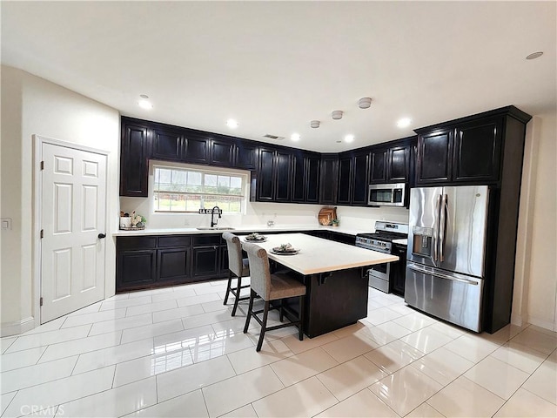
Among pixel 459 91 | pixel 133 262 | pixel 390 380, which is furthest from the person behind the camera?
pixel 133 262

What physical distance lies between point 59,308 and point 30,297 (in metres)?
0.36

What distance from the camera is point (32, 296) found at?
2.53m

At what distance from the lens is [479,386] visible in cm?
196

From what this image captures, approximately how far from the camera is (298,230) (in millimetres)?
5055

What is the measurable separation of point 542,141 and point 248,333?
165 inches

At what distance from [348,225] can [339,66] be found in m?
4.07

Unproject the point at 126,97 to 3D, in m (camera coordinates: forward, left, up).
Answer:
(2.88, 1.82, 1.34)

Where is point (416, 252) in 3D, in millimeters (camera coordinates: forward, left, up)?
(3348, -1925, -601)

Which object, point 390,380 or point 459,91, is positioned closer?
point 390,380

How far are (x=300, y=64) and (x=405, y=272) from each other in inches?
130

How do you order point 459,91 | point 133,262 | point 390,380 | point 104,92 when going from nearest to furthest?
point 390,380, point 459,91, point 104,92, point 133,262

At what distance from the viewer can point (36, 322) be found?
2.56 metres

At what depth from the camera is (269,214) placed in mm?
5398

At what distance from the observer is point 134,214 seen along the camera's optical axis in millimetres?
3889

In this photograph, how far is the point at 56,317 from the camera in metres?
2.75

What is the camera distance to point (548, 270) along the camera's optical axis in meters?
2.90

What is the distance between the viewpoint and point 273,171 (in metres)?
5.00

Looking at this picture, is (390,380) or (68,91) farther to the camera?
(68,91)

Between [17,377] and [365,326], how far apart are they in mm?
3206

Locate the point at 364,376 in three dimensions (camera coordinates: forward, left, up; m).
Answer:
(2.02, -0.72, -1.41)

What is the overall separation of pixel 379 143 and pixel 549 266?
2.86 metres

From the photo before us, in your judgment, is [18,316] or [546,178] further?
[546,178]
